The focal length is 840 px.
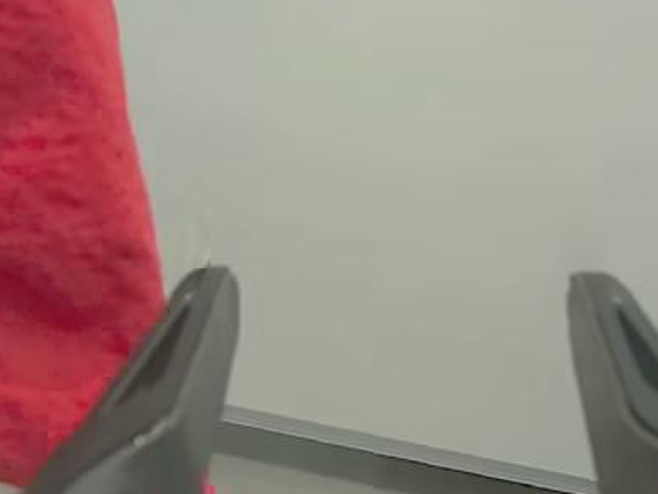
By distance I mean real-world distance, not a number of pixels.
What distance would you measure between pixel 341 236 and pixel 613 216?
0.214m

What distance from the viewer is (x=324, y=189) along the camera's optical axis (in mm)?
663

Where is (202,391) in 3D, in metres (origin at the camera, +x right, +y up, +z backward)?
(-0.014, -0.016, -0.094)

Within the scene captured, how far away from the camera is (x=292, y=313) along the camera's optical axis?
0.723 metres

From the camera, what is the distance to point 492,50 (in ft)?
1.921

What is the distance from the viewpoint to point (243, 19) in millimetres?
616

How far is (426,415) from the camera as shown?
2.419ft

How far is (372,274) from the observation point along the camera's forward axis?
688 millimetres

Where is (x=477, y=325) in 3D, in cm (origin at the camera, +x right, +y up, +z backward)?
(12.4, -6.5, -68.7)

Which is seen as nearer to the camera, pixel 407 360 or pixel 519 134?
pixel 519 134

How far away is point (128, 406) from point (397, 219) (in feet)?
1.902

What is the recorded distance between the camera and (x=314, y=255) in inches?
27.28

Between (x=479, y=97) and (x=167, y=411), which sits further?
(x=479, y=97)

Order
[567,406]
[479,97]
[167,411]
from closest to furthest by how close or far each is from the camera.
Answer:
[167,411] < [479,97] < [567,406]

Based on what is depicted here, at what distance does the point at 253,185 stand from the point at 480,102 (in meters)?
0.195

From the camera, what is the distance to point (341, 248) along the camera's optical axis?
68.4 cm

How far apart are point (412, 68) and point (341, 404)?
315 mm

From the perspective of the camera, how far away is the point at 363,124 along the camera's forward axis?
2.074ft

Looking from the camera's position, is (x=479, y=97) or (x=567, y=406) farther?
(x=567, y=406)

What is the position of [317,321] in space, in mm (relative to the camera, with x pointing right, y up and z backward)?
(-9, -65, -721)

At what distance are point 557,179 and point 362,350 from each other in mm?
227

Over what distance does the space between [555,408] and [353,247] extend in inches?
8.72

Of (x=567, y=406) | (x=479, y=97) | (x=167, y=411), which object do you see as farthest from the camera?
(x=567, y=406)
